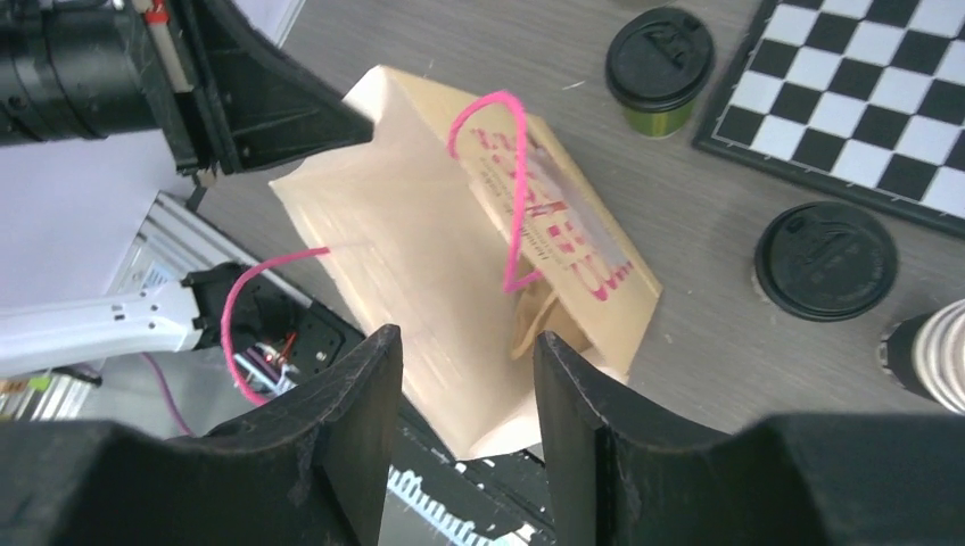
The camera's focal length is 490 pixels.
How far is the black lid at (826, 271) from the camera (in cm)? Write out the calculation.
Physical size ≈ 8.6 cm
Endpoints: (826, 203), (826, 321)
Size in the image = 321 - 203 = 118 px
Distance = focal length × physical size / size in the image = 490 × 8.6 / 118 = 35.7 cm
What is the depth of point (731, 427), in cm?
46.5
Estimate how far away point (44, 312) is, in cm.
43.3
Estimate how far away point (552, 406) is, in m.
0.110
